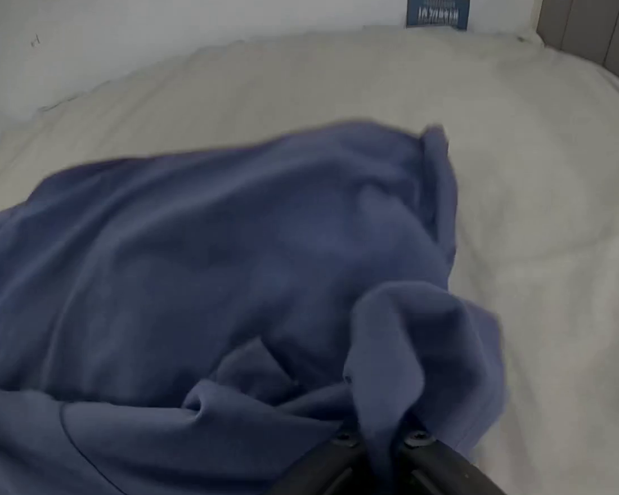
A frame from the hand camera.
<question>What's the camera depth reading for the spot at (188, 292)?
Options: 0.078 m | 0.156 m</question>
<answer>0.156 m</answer>
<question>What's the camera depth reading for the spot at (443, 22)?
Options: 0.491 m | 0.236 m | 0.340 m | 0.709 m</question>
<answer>0.709 m</answer>
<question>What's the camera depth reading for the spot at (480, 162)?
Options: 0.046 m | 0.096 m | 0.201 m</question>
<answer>0.201 m</answer>
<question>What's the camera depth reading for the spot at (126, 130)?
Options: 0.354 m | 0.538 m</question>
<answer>0.354 m</answer>
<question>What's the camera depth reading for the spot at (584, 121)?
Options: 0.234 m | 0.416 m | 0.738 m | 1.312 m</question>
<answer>0.234 m</answer>
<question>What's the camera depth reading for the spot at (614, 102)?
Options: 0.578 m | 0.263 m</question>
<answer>0.263 m</answer>
